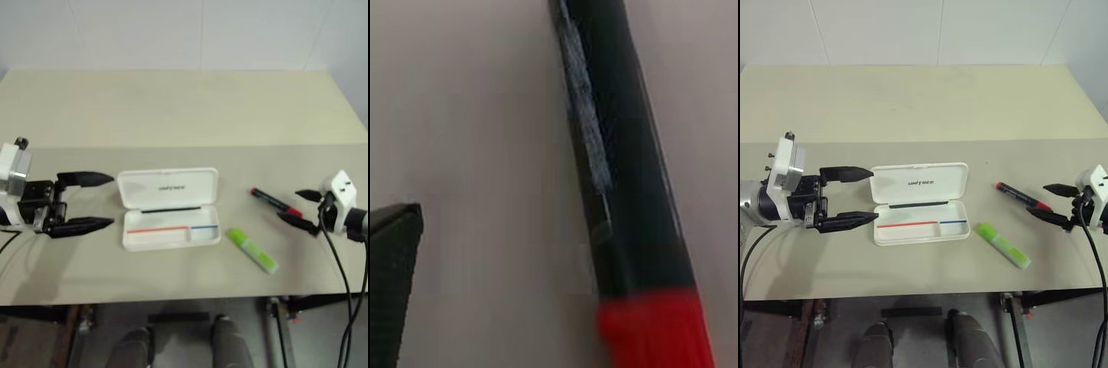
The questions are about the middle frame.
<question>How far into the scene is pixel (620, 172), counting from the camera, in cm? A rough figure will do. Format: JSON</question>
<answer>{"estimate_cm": 12}</answer>
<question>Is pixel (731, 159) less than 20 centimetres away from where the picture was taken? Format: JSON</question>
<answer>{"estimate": true}</answer>
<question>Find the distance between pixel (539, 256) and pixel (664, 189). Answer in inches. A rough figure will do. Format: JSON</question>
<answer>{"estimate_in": 1}</answer>
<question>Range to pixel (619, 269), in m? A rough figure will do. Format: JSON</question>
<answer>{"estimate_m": 0.11}</answer>
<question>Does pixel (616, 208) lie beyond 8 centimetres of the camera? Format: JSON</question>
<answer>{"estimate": true}</answer>
